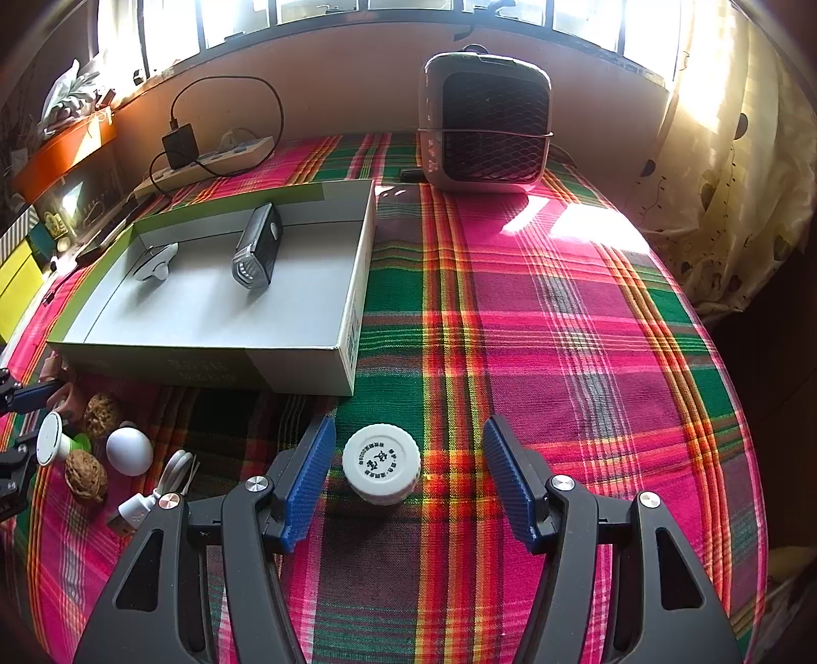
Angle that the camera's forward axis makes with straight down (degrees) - 40°
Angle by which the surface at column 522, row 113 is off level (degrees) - 82°
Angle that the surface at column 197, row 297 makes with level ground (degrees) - 2°
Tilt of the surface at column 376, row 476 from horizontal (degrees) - 0°
